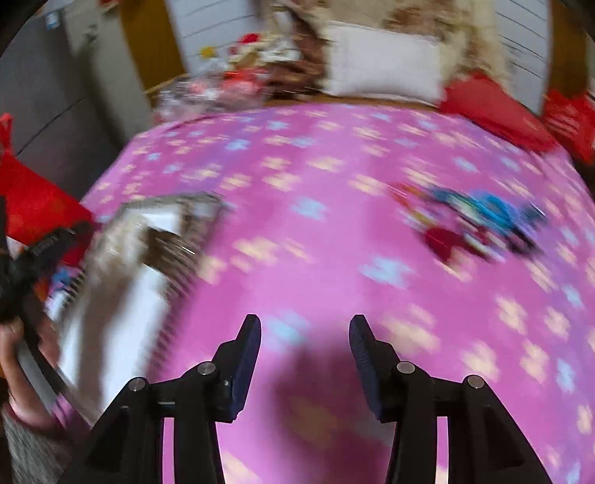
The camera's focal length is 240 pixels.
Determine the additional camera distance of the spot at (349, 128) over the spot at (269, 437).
About 313 mm.
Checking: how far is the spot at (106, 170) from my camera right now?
The spot at (106, 170) sits about 1017 mm away.
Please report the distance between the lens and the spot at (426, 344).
Depth: 187 mm.
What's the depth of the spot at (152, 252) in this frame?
About 282 mm from the camera.
